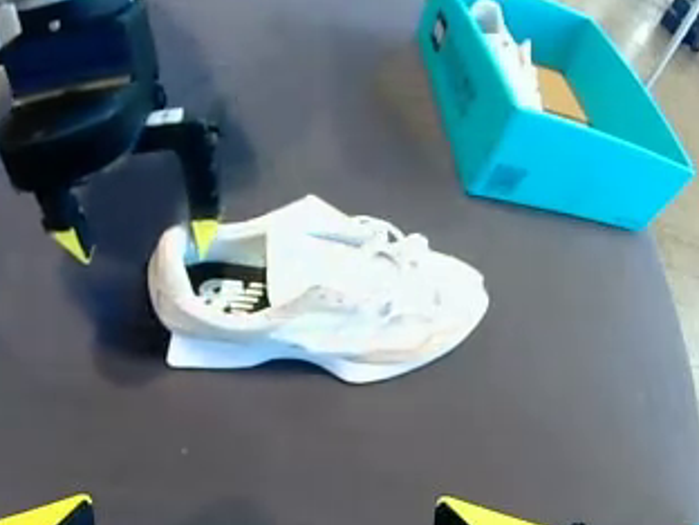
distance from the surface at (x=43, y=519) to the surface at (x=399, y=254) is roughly 327 millimetres
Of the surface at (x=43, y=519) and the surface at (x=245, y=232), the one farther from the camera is the surface at (x=245, y=232).
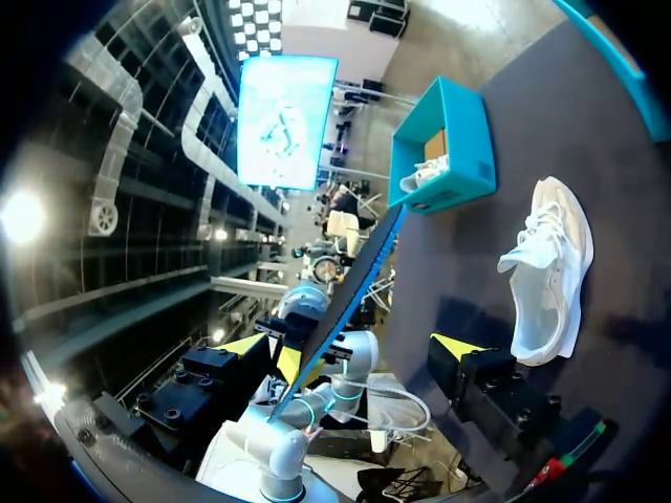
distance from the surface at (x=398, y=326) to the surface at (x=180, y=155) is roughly 4829 millimetres
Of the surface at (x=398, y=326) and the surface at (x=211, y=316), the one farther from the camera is the surface at (x=211, y=316).
